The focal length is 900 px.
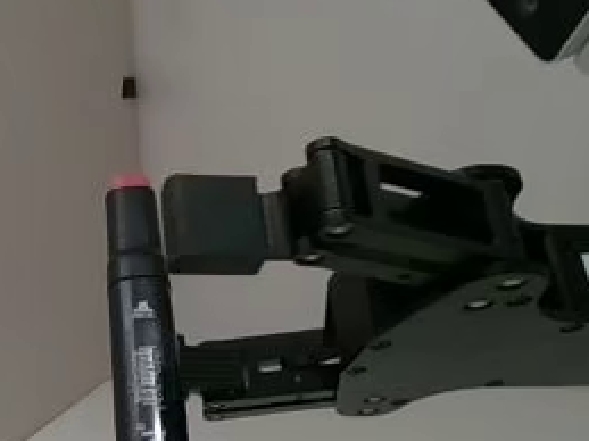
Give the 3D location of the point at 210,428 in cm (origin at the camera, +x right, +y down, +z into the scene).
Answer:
(-6.6, 16.3, 69.8)

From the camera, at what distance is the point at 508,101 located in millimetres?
755

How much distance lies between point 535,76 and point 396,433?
0.301 metres

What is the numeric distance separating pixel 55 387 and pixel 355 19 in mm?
389

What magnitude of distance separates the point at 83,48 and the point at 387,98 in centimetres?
25.6

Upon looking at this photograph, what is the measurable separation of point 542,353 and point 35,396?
19.37 inches

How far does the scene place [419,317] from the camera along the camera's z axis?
19.3 cm

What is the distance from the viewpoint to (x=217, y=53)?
803 millimetres

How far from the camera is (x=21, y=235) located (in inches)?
24.49

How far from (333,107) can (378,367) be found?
0.576 meters

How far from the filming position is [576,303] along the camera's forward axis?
219 millimetres

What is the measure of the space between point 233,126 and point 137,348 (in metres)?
0.654

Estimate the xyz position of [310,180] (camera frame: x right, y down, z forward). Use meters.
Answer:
(0.002, -0.007, 0.165)

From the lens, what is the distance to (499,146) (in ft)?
2.503

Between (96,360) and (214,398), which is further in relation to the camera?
(96,360)

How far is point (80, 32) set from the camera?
70.9 cm

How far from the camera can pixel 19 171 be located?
0.618m

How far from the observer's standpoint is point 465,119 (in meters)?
0.765

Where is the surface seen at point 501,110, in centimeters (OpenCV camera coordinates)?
(16.0, -8.7, 75.7)
